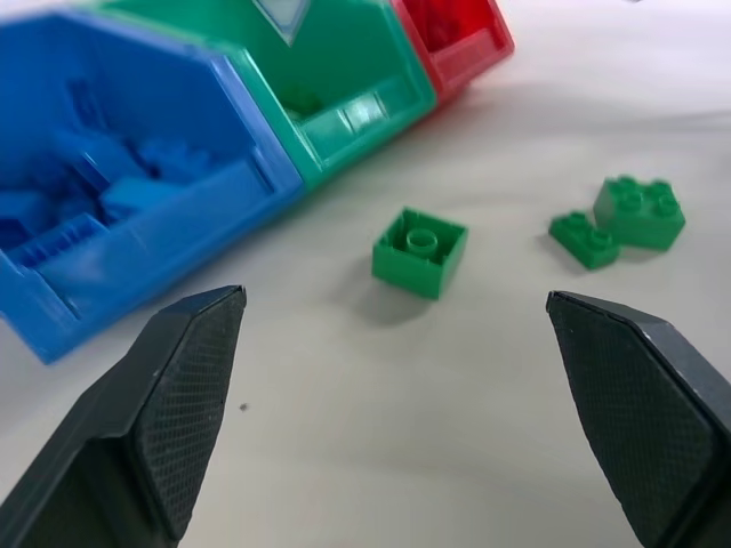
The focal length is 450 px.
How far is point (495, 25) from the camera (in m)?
0.321
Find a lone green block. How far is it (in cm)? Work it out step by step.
Position in the image: (419, 251)
Opposite edges: (403, 287), (431, 217)
Size in the image = √((431 - 403)² + (287 - 217)²) = 75 px
Physical size ≈ 3.4 cm
Depth = focal length × physical size / size in the image = 450 × 3.4 / 75 = 20.4 cm
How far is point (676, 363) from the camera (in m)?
0.066
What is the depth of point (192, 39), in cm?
19.5
